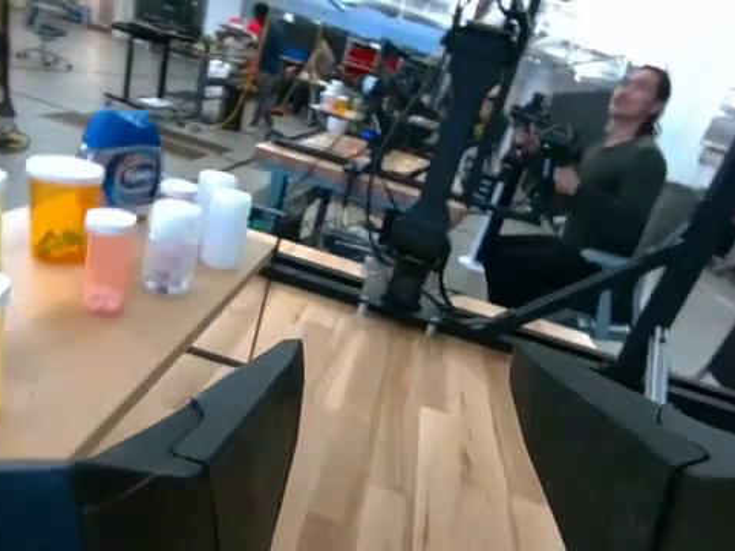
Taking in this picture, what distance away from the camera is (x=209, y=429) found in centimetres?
6.5

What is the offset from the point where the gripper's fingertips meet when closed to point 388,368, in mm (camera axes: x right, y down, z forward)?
(15, 98, 522)

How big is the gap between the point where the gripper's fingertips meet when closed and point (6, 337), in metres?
0.257

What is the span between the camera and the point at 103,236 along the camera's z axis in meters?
0.286

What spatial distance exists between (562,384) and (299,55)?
17.767 feet

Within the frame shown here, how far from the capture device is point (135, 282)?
13.94 inches

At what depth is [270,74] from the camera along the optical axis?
5148 millimetres

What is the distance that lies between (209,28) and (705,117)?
456.0cm

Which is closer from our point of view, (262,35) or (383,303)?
(383,303)

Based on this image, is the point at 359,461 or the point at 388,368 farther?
the point at 388,368

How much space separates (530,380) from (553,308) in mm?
675

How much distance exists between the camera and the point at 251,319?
650 millimetres

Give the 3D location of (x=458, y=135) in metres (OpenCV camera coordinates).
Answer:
(0.120, -0.184, 0.653)

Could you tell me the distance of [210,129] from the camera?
17.378 ft

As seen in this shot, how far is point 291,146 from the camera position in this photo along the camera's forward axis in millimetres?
1919

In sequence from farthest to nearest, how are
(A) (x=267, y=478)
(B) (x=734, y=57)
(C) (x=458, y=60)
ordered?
(B) (x=734, y=57), (C) (x=458, y=60), (A) (x=267, y=478)

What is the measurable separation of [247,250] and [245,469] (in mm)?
413

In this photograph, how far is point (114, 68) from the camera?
527.3cm

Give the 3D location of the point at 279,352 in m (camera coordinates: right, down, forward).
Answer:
(-0.017, 0.015, 0.096)

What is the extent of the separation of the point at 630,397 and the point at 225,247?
370 millimetres

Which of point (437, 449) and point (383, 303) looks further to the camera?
point (383, 303)

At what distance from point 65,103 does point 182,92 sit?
4.100 feet

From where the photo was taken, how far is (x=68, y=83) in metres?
5.013

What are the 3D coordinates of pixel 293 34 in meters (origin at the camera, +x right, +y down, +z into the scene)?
(-0.734, -2.390, 4.919)

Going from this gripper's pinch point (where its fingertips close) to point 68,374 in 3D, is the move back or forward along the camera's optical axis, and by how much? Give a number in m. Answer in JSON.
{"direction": "forward", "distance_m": 0.144}

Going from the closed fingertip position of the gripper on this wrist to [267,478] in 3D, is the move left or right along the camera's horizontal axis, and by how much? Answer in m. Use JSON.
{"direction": "left", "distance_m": 0.027}

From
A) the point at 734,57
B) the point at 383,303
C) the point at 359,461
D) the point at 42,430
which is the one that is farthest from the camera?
the point at 734,57
